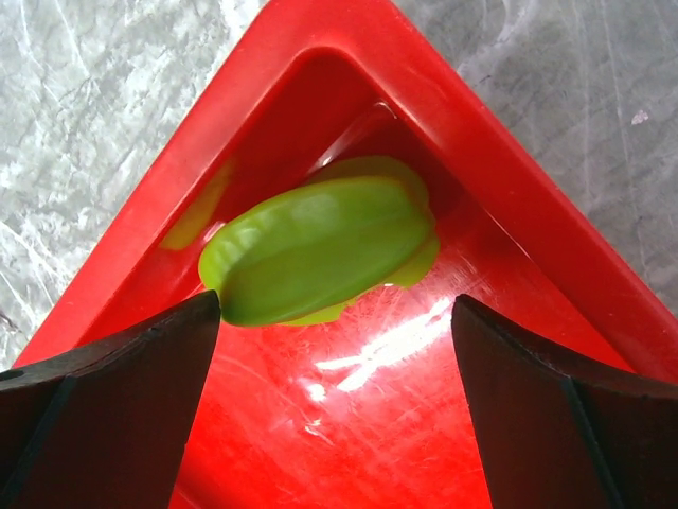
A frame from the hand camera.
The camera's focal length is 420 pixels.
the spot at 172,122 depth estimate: 185 mm
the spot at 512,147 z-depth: 83 mm
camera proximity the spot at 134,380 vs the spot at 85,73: The spot at 134,380
